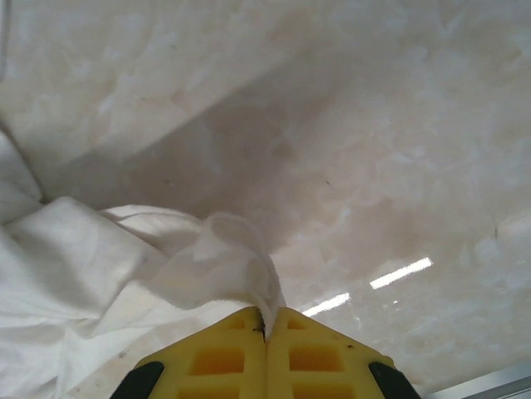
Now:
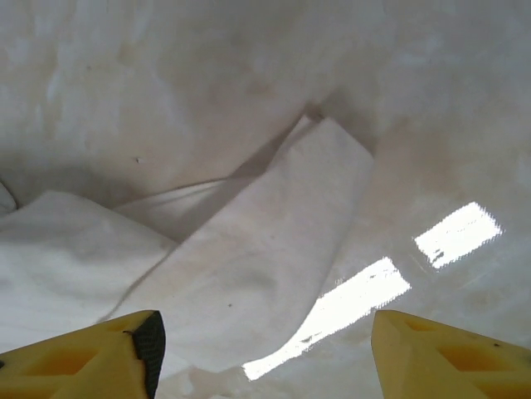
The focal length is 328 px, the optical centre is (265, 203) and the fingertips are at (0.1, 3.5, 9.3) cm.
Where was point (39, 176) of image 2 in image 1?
[71, 176]
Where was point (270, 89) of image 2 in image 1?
[295, 154]
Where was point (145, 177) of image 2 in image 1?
[171, 198]
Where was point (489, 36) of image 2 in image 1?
[458, 157]
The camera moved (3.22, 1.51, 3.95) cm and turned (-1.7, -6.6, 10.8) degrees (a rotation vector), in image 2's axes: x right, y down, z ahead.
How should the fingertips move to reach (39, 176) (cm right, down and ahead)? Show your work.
In image 1: (71, 176)
Lens distortion: small
Without the rotation = (71, 176) rotated by (1.7, 6.6, -10.8) degrees = (116, 199)
Parallax in x = 116 - 39 = 77 px
Pixels from centre = 116 - 265 = -149 px
Depth = (focal length * move right - pixels from centre * move ahead) / parallax = (328 * 3.22 - (-149) * 3.95) / 77 = (1056.16 - (-588.55)) / 77 = 1644.71 / 77 = 21.4 cm
Right of the camera: about -15.0 cm
Down from the camera: about -1.7 cm
From the fingertips = (right, down, depth) - fingertips = (-15.0, -1.7, 21.4) - (0.1, 3.5, 9.3) = (-15.1, -5.2, 12.1) cm
If I closed now, would that point be between the fingertips? no
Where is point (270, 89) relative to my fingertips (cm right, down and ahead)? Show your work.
In image 1: (295, 154)
Lens distortion: small
Without the rotation = (295, 154) rotated by (1.7, 6.6, -10.8) degrees = (323, 135)
Parallax in x = 323 - 270 = 53 px
Pixels from centre = 323 - 265 = 58 px
Depth = (focal length * move right - pixels from centre * move ahead) / parallax = (328 * 3.22 - 58 * 3.95) / 53 = (1056.16 - 229.1) / 53 = 827.06 / 53 = 15.6 cm
Right of the camera = (x - centre x) * depth / focal length = (270 - 265) * 15.6 / 328 = 0.2 cm
Down from the camera = (y - centre y) * depth / focal length = (89 - 203) * 15.6 / 328 = -5.4 cm
From the fingertips = (right, down, depth) - fingertips = (0.2, -5.4, 15.6) - (0.1, 3.5, 9.3) = (0.1, -8.9, 6.3) cm
If I closed now, would that point be between the fingertips? no
